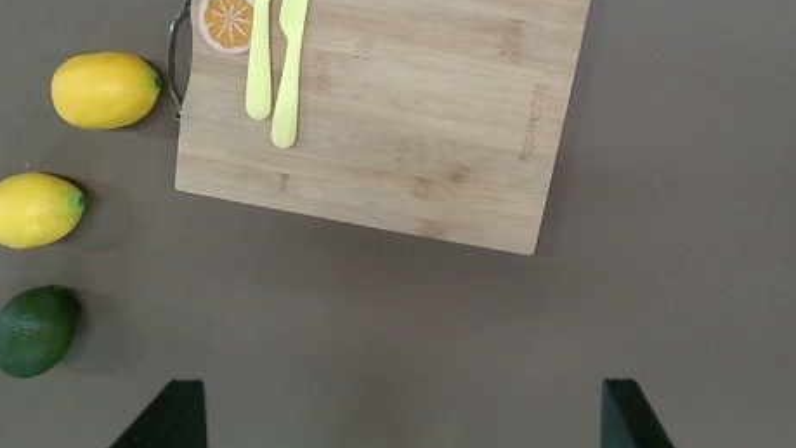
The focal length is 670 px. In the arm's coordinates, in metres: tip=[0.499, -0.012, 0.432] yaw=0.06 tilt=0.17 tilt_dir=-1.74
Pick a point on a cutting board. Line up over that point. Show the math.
Cutting board: pixel (436, 80)
Where the gripper would land: (454, 87)
Offset right in the image ≈ -0.015 m
Offset up in the image ≈ 0.006 m
Image right, in the arm's axes = (cos(yaw), sin(yaw)) = (cos(0.06), sin(0.06)) = (0.998, 0.060)
Image up, in the arm's axes = (-sin(yaw), cos(yaw)) = (-0.060, 0.998)
Move = offset right × image right + offset up × image up = -0.015 × (0.998, 0.060) + 0.006 × (-0.060, 0.998) = (-0.015, 0.005) m
Goal = tip + move = (0.499, -0.012) + (-0.015, 0.005) = (0.484, -0.007) m
Distance to move = √((-0.015)² + 0.005²) = 0.016 m
Already lined up (within 0.02 m)? 0.016 < 0.02, so yes
